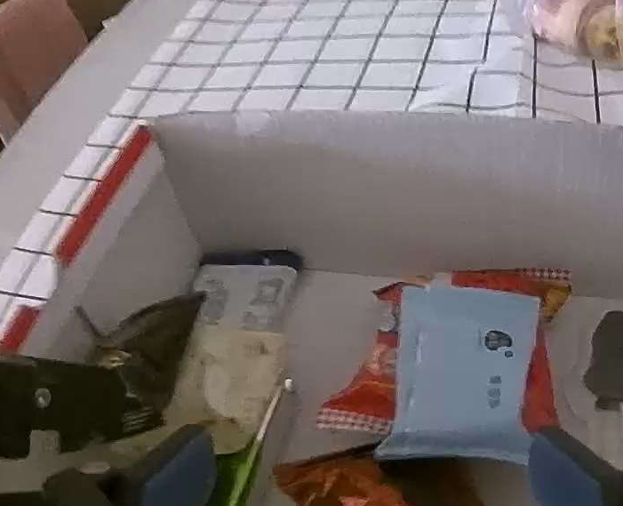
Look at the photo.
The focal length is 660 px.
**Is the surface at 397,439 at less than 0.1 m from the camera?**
no

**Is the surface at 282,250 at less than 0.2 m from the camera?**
no

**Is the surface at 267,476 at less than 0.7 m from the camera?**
yes

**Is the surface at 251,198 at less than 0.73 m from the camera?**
yes

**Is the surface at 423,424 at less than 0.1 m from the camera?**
no

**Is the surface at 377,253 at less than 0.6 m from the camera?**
yes

